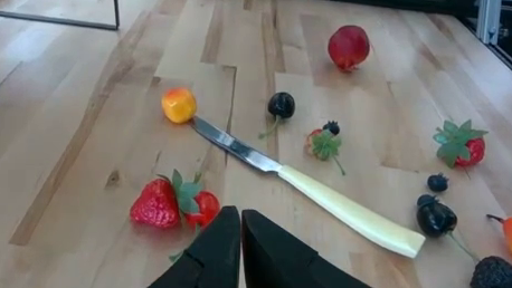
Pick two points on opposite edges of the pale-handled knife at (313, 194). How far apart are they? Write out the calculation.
Actual size: about 17.9 cm
Edge pixels: (206, 137), (418, 249)
Size in pixels = sqrt((418 - 206)^2 + (249 - 137)^2) = 240 px
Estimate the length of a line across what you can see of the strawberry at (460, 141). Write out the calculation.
Actual size: about 3.4 cm
Edge pixels: (460, 126), (460, 165)
Size in pixels = 165 - 126 = 39 px
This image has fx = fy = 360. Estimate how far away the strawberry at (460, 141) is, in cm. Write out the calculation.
Depth = focal length * actual size / size in pixels = 360 * 3.4 / 39 = 31.4 cm
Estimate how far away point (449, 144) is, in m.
0.31
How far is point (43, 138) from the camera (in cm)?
30.0
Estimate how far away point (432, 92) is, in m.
0.41
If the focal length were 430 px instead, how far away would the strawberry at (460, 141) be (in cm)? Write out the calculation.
Depth = focal length * actual size / size in pixels = 430 * 3.4 / 39 = 37.5 cm
